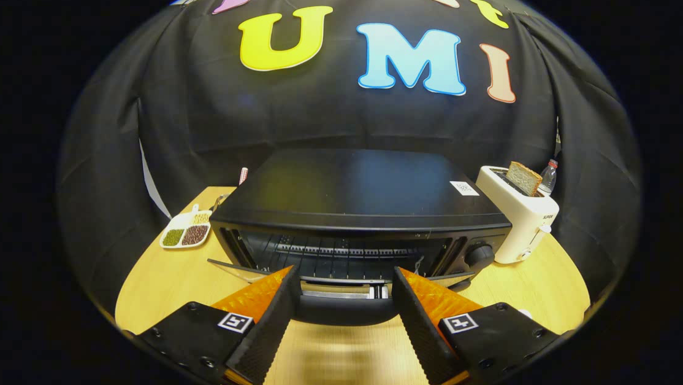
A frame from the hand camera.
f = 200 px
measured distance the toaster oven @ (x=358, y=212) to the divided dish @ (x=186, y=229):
421mm
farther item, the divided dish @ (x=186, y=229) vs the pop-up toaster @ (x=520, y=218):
The divided dish
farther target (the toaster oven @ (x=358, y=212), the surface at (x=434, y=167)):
The surface at (x=434, y=167)
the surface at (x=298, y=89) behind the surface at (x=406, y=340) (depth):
334mm
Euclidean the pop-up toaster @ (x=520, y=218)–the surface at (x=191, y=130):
931mm
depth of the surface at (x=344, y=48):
460mm
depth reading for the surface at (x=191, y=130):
525mm
